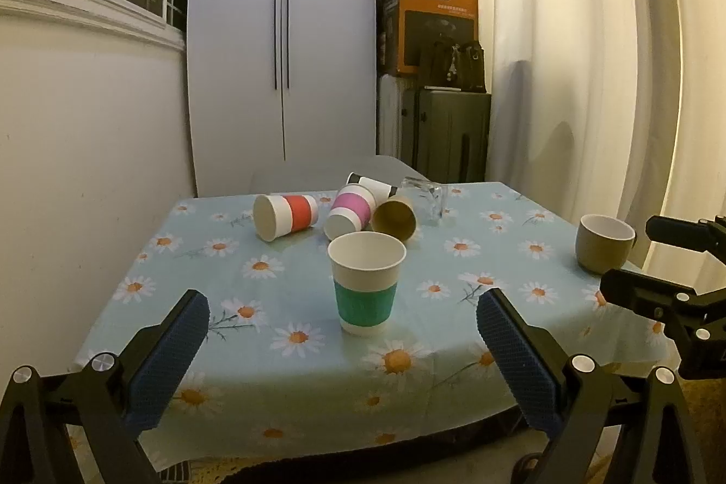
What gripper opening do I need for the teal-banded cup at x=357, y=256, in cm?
About 6.0 cm

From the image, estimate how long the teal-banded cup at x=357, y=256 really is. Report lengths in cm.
About 10.3 cm

